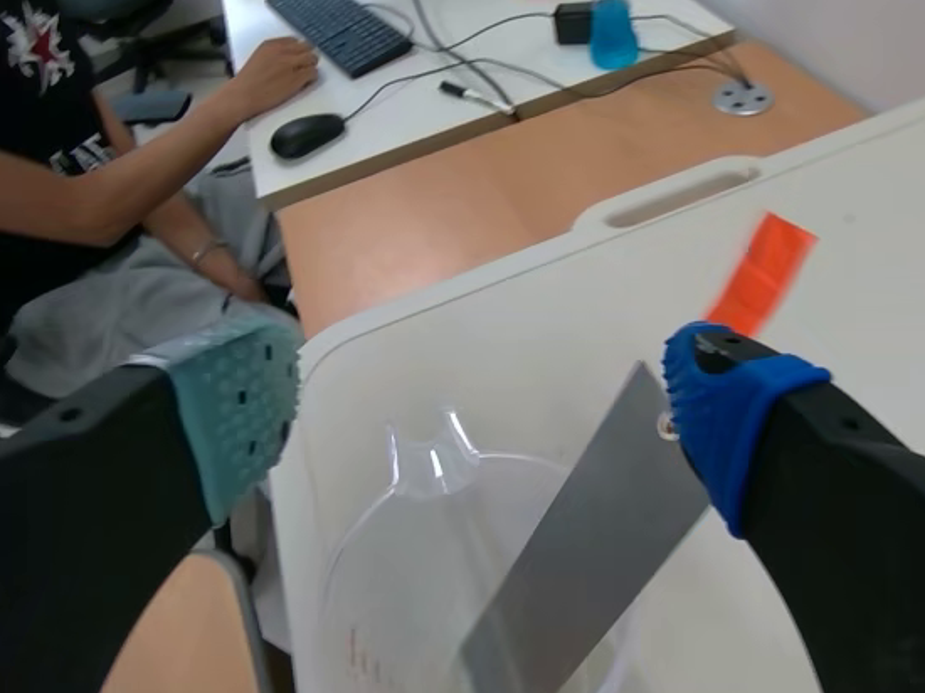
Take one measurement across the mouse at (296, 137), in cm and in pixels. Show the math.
Physical size ≈ 10.3 cm
Endpoints: (272, 150), (341, 116)
Size in pixels = √((341 - 272)² + (150 - 116)²) = 77 px
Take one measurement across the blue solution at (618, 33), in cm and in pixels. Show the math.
Physical size ≈ 5.6 cm
Endpoints: (592, 33), (634, 33)
Size in pixels = 634 - 592 = 42 px
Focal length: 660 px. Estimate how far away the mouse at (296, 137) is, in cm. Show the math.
Distance = focal length × physical size / size in pixels = 660 × 10.3 / 77 = 88.3 cm
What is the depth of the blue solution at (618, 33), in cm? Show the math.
Distance = focal length × physical size / size in pixels = 660 × 5.6 / 42 = 88.0 cm
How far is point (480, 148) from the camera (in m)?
0.84
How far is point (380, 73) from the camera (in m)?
0.97
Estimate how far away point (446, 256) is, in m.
0.72
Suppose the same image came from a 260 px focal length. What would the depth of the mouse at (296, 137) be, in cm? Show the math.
Distance = focal length × physical size / size in pixels = 260 × 10.3 / 77 = 34.8 cm
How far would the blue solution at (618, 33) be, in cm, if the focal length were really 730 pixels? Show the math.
Distance = focal length × physical size / size in pixels = 730 × 5.6 / 42 = 97.3 cm
